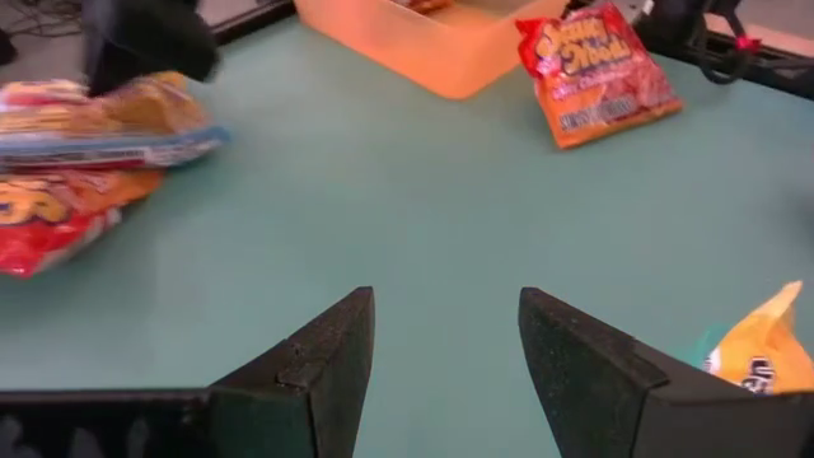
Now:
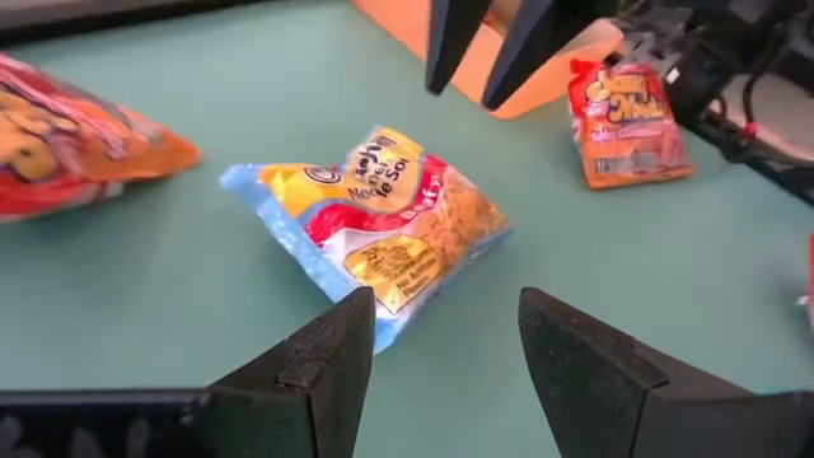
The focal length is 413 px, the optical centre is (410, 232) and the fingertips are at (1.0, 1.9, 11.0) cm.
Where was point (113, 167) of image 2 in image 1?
[105, 198]
